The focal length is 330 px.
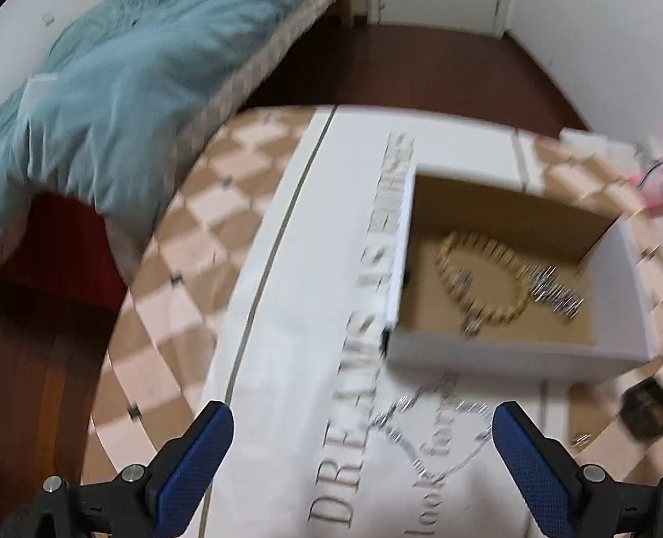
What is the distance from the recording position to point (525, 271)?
9.52 inches

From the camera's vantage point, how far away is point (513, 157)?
32.1 centimetres

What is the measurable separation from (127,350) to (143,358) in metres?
0.023

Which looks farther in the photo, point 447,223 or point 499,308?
point 447,223

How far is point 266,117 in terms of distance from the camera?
39.7cm

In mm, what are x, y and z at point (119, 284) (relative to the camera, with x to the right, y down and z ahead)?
(-327, 14, 431)

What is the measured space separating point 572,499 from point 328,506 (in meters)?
0.170

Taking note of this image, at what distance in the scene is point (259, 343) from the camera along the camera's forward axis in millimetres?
236

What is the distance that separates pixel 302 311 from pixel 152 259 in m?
0.169

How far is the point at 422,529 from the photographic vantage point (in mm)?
155

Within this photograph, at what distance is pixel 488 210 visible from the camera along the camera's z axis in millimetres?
229

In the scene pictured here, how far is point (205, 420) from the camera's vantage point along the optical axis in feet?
0.298

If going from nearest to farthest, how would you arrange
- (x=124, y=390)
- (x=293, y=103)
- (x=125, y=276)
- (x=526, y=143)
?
(x=124, y=390) → (x=526, y=143) → (x=125, y=276) → (x=293, y=103)

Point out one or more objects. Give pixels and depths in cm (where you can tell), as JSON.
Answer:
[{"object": "open cardboard box", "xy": [514, 356], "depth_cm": 15.9}, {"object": "thin silver necklace", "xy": [428, 433]}, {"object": "blue quilt", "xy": [107, 90]}, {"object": "table cloth", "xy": [305, 374], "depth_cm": 22.0}, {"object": "beaded bracelet", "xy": [482, 281]}, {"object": "black band bracelet", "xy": [648, 415]}]

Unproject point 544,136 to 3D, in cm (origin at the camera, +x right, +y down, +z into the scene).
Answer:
(83.1, -56.5, 104.6)

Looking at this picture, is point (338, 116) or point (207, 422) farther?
point (338, 116)

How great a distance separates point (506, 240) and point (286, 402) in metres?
0.216

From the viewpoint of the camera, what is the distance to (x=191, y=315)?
255 mm
